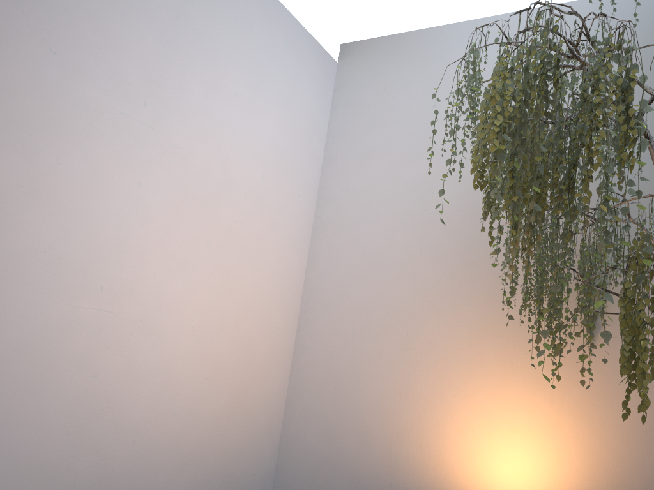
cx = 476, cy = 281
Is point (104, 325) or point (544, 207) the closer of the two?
point (544, 207)

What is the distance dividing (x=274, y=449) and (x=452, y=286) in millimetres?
1493

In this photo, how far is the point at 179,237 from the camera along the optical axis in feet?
8.79

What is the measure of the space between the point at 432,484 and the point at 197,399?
4.38 ft

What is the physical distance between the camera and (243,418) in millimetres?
3091

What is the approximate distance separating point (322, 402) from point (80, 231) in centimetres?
163

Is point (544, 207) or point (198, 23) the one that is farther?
point (198, 23)

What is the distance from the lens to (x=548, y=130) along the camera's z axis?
2182mm

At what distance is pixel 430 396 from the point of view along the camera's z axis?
312 centimetres

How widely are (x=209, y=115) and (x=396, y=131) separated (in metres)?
1.18

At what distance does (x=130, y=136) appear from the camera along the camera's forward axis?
2431 mm

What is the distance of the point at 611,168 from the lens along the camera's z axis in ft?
4.67

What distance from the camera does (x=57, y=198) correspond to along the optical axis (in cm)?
214

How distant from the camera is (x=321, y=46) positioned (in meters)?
3.77

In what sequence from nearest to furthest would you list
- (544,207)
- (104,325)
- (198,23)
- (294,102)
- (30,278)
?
(544,207) → (30,278) → (104,325) → (198,23) → (294,102)

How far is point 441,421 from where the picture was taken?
3061 millimetres

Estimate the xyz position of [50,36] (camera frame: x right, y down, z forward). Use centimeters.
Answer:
(-170, -96, 211)

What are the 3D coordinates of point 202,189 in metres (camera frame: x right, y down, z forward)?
(-1.45, -0.48, 2.81)

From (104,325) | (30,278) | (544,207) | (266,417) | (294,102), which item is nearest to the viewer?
(544,207)

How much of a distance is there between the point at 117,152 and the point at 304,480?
2071 mm

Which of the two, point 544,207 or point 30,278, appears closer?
point 544,207

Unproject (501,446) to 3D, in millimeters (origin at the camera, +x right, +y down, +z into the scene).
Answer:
(145, 898, 2919)

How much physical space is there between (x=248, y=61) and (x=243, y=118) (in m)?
0.34
